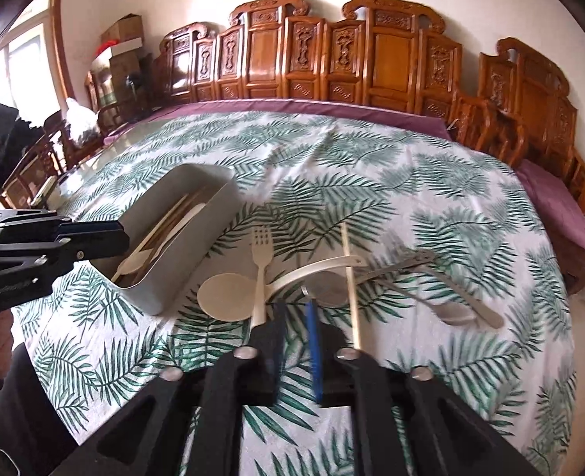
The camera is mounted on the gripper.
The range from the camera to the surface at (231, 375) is 6.5 centimeters.
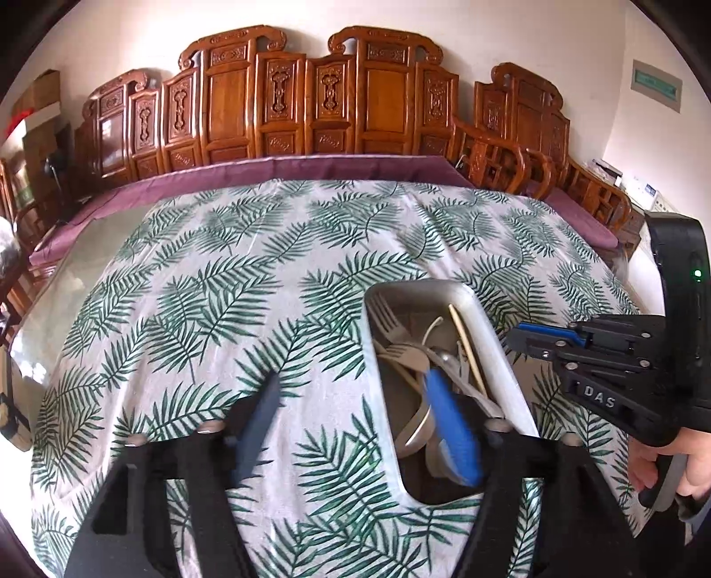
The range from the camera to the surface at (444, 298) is 29.3 centimeters.
